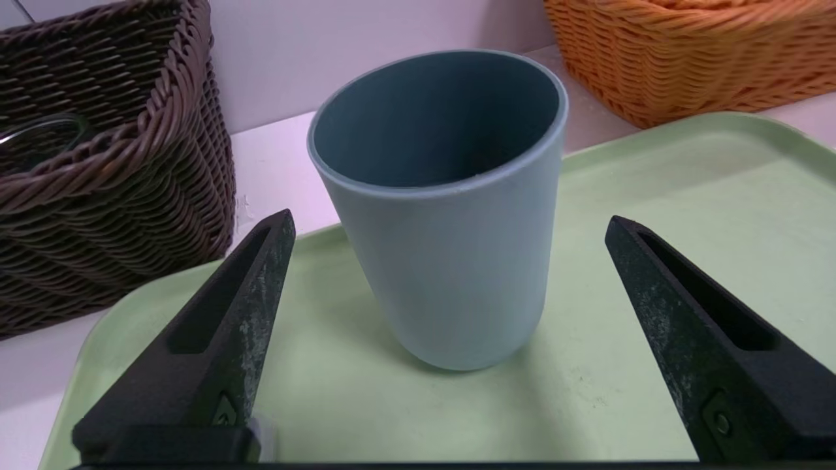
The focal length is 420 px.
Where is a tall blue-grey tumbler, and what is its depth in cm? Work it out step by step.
Location: (436, 132)
Opposite edges: (409, 351), (446, 51)
Apparent size = sqrt((446 - 409)**2 + (351 - 51)**2) = 302 px
Real size ~ 10.9 cm
Distance = focal length * real size / apparent size = 420 * 10.9 / 302 = 15.2 cm
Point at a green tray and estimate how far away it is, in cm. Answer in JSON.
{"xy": [721, 178], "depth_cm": 22.3}
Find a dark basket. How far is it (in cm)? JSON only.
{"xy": [117, 213], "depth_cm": 17.4}
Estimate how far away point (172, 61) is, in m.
0.196
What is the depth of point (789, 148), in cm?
22.5
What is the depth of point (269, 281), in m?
0.102
